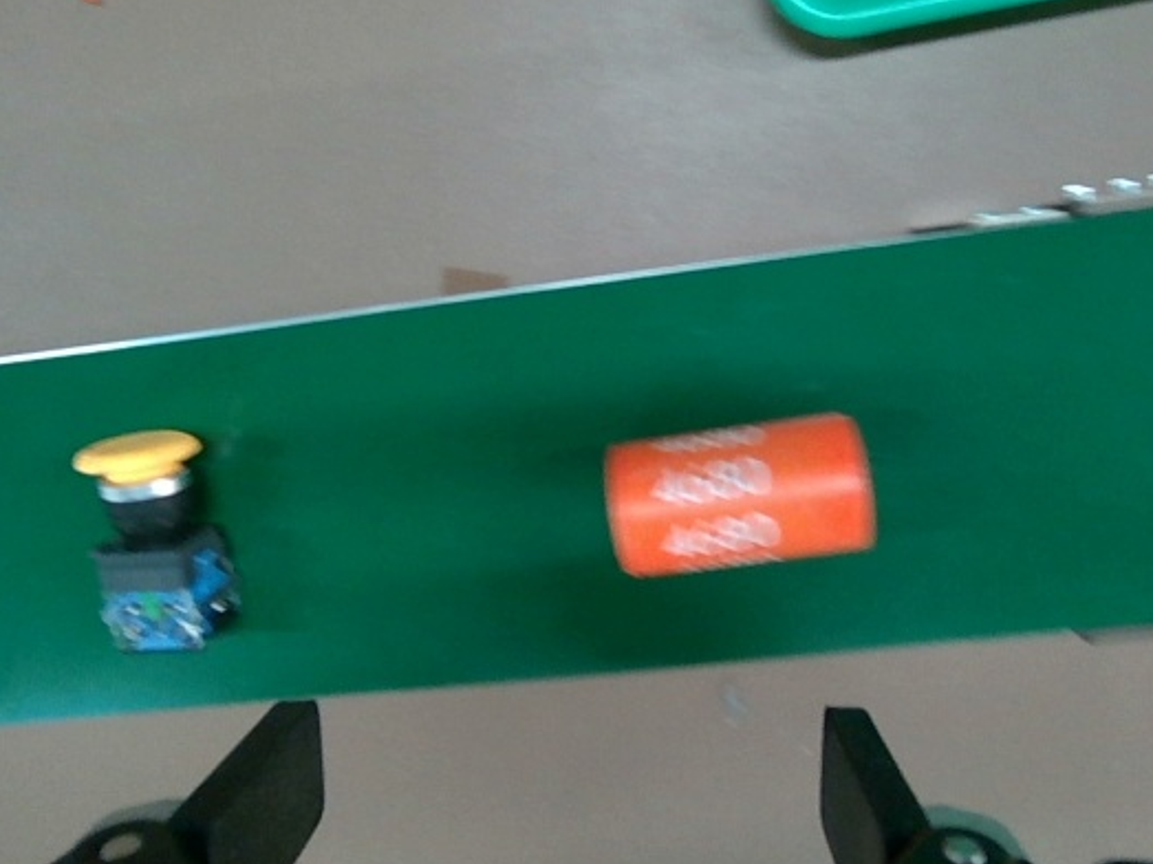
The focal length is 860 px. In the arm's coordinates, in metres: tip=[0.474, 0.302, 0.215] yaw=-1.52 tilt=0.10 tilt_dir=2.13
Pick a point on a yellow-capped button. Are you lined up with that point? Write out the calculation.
Yellow-capped button: at (137, 459)
Where the gripper would land: (630, 545)
Gap right in the image ≈ -0.183 m
Gap up in the image ≈ 0.023 m
Image right, in the arm's axes = (cos(yaw), sin(yaw)) = (cos(-1.52), sin(-1.52)) = (0.051, -0.999)
Image up, in the arm's axes = (-sin(yaw), cos(yaw)) = (0.999, 0.051)
Move = gap right × image right + gap up × image up = -0.183 × (0.051, -0.999) + 0.023 × (0.999, 0.051) = (0.014, 0.184) m
Goal = tip + move = (0.474, 0.302) + (0.014, 0.184) = (0.488, 0.486) m
Distance to move = √(0.014² + 0.184²) = 0.185 m
Lined up (within 0.02 m)? 0.185 ≥ 0.02, so no
